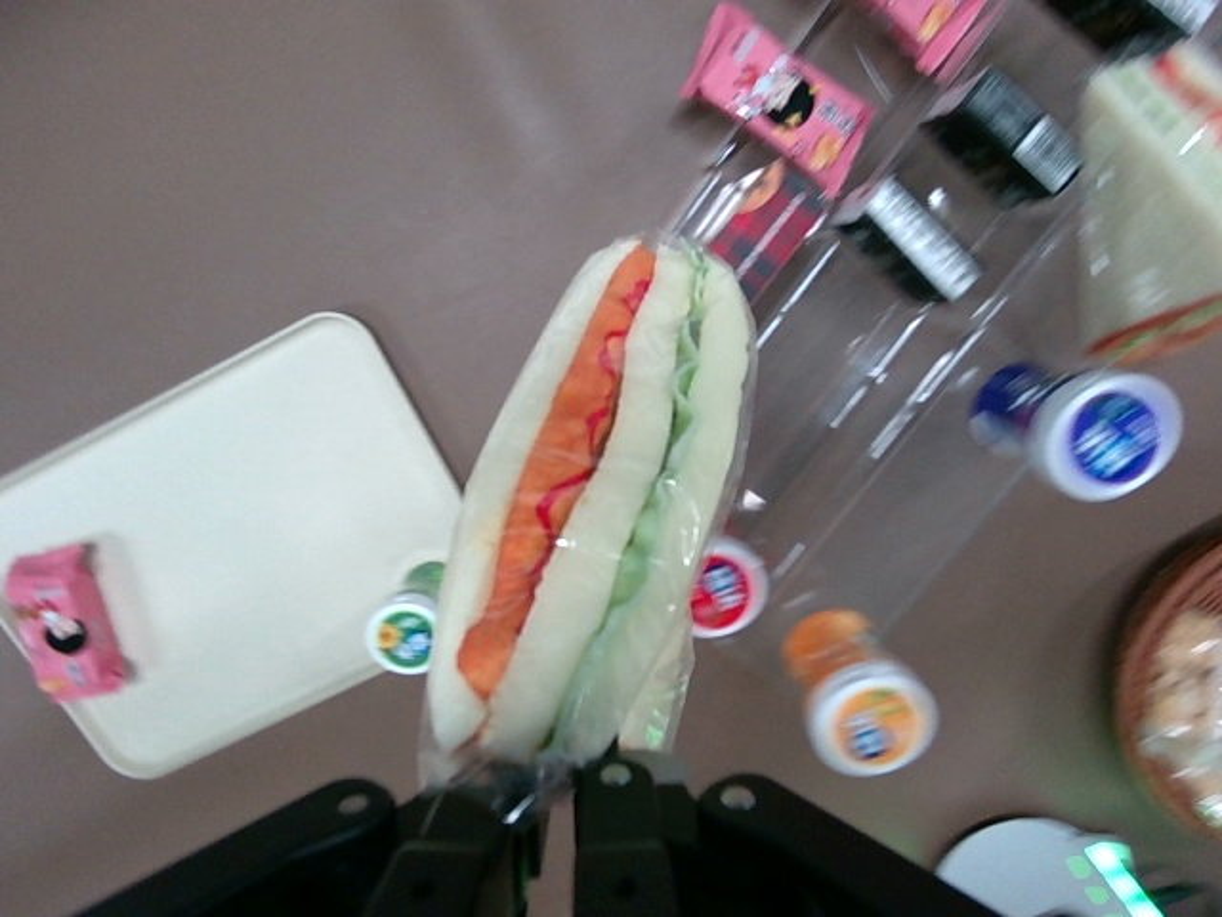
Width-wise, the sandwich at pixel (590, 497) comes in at five centimetres.
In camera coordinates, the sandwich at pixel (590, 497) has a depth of fourteen centimetres.
